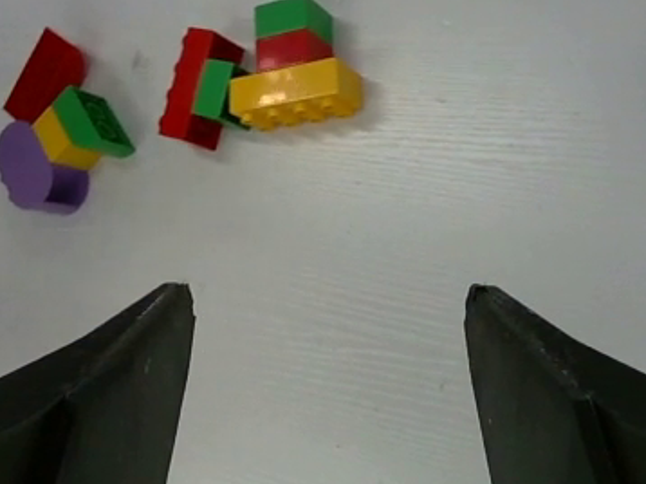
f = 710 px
From the camera, which is not to the left of the other, the purple brick at pixel (40, 185) or the green brick at pixel (293, 13)?
=> The green brick
Which should a helper touch first if told to work through the objects from right to left in this photo, the green brick at pixel (293, 13) or the purple brick at pixel (40, 185)?
=> The green brick
